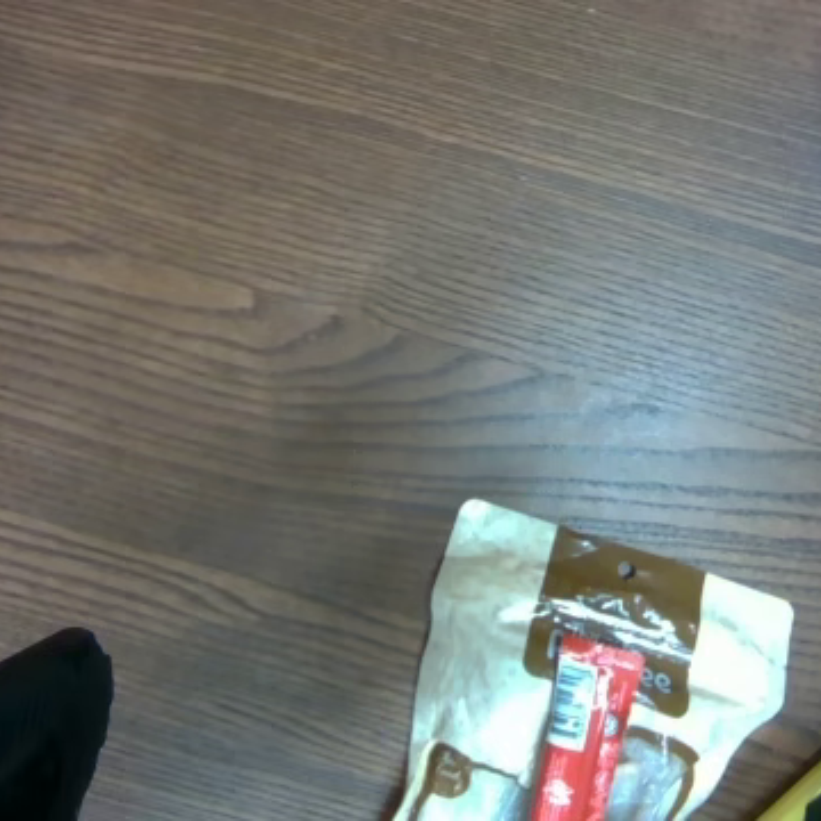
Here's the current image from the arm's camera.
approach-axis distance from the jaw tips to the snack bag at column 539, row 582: 183 millimetres
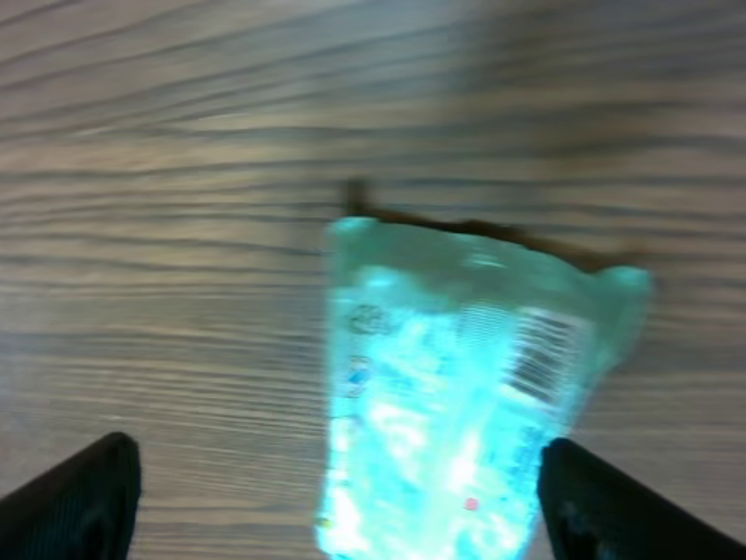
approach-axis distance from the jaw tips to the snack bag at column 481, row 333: 42 millimetres
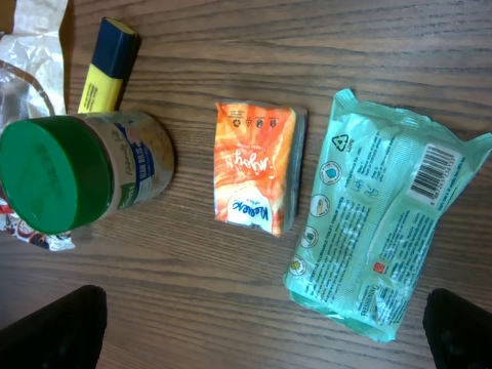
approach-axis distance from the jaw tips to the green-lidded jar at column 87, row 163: 92 millimetres
